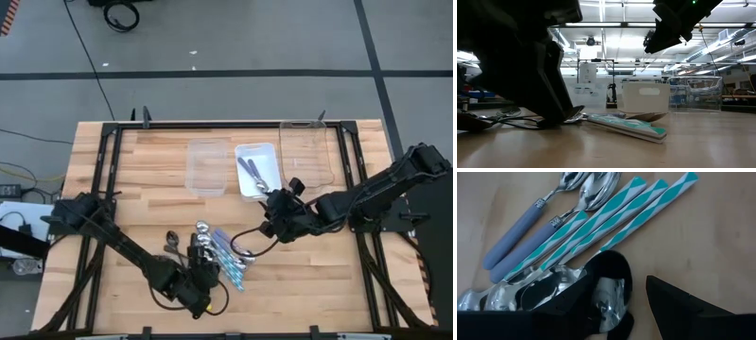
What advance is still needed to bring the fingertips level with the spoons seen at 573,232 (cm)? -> 3.7 centimetres.
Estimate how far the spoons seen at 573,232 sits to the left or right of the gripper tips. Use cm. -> Left: 4.0 centimetres.
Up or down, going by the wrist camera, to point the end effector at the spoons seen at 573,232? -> Up.
